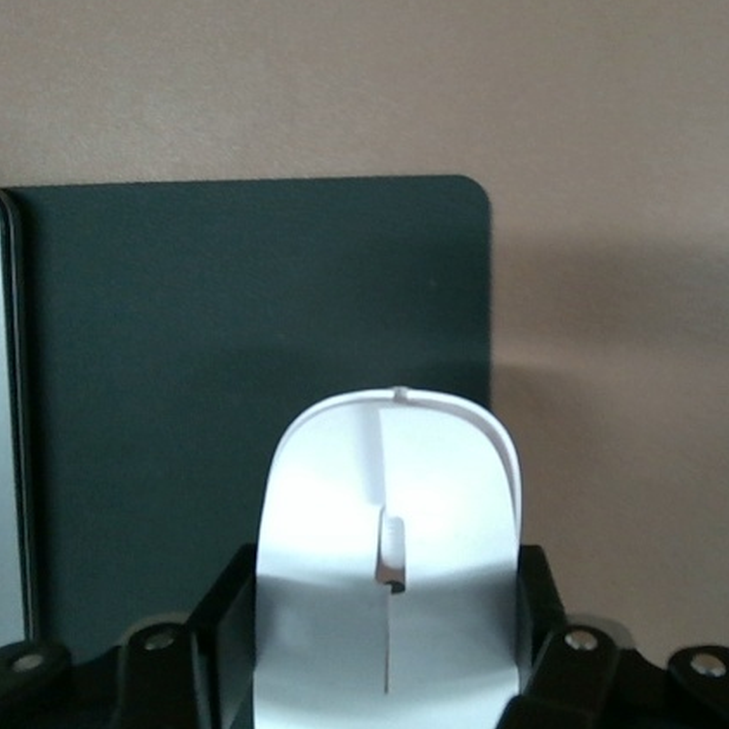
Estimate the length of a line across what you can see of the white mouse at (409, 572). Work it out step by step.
Actual span ≈ 5.3 cm
Endpoints: (256, 571), (514, 574)
Apparent span = √((514 − 256)² + (574 − 571)²) = 258 px
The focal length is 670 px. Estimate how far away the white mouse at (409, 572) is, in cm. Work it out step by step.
Depth = focal length × actual span / apparent span = 670 × 5.3 / 258 = 13.8 cm
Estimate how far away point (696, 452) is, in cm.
21.5
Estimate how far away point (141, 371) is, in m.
0.211
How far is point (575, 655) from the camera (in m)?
0.111
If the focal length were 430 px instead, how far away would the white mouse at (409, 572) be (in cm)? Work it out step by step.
Depth = focal length × actual span / apparent span = 430 × 5.3 / 258 = 8.8 cm
